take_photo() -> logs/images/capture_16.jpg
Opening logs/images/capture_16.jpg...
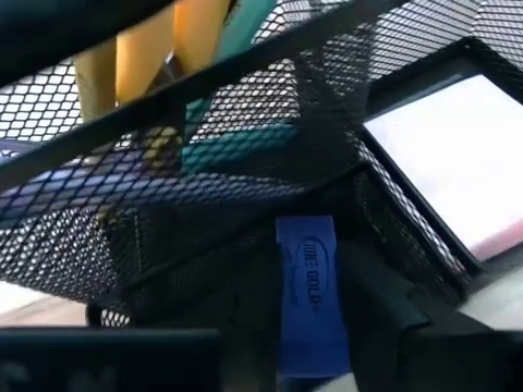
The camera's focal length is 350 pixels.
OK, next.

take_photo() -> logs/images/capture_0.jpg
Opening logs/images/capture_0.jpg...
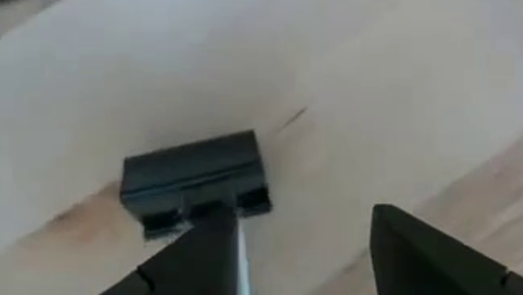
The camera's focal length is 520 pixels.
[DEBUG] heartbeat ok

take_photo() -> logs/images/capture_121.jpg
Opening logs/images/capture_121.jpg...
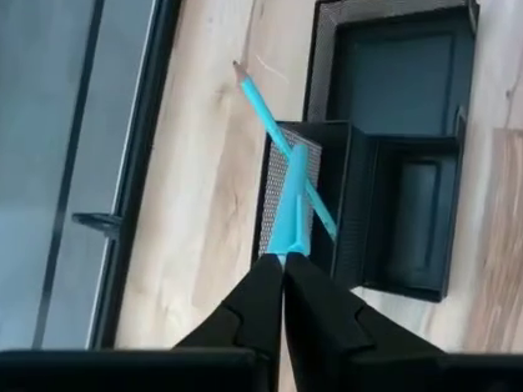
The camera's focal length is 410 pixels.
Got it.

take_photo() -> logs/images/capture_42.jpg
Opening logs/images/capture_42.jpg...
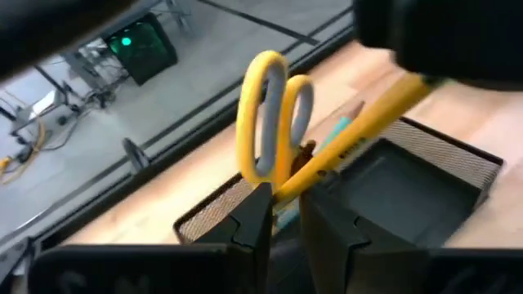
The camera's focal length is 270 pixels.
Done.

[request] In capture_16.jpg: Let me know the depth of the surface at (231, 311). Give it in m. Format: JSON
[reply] {"result_m": 0.065}
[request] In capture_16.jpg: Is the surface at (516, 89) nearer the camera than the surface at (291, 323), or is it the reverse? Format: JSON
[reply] {"result": "surface at (291, 323)"}
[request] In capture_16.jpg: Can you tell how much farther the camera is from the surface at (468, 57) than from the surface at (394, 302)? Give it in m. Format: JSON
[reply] {"result_m": 0.099}
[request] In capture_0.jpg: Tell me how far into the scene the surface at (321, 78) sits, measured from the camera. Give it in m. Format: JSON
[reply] {"result_m": 0.128}
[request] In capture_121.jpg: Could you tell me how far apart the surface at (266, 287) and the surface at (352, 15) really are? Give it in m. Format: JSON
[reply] {"result_m": 0.289}
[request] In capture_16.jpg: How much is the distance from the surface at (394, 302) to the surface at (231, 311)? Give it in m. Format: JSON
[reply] {"result_m": 0.031}
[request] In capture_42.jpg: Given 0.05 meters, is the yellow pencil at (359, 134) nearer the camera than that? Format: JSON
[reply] {"result": false}
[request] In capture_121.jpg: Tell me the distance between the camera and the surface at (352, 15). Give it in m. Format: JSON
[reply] {"result_m": 0.315}
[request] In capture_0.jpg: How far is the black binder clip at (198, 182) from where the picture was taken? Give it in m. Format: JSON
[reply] {"result_m": 0.120}
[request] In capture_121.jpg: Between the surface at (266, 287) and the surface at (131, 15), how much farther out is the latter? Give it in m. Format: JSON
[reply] {"result_m": 1.662}
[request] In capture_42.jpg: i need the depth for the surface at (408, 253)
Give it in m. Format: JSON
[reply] {"result_m": 0.039}
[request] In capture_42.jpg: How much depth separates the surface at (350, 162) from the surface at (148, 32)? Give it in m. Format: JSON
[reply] {"result_m": 2.156}
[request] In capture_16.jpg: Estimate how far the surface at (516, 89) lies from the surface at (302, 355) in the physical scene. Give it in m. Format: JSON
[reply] {"result_m": 0.153}
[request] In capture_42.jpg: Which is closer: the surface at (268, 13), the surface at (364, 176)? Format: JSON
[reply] {"result": "surface at (364, 176)"}
